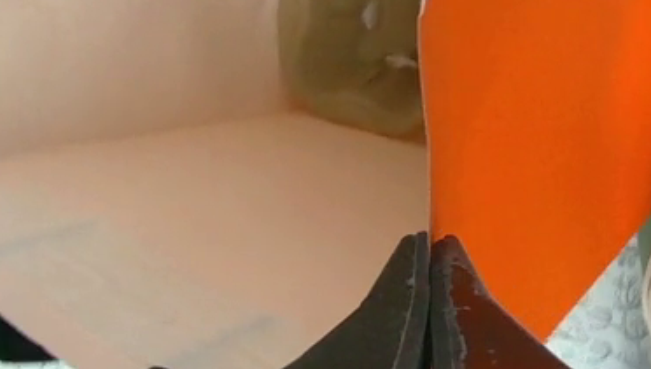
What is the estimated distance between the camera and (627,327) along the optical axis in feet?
1.498

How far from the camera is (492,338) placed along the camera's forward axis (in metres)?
0.091

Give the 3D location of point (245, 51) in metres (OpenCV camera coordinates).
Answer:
(-0.036, -0.063, 0.367)

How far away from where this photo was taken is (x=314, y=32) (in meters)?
0.392

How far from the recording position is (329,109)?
15.47 inches

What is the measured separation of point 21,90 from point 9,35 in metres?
0.020

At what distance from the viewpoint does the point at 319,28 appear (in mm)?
393

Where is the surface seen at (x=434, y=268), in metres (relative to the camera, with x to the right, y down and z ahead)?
(0.018, 0.014, 0.122)

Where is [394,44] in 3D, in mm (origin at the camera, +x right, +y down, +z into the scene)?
(37, -73, 392)

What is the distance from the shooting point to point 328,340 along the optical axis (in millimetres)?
94

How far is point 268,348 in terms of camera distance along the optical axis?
0.202 metres

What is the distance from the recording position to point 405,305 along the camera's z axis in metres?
0.104

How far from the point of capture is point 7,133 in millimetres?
287
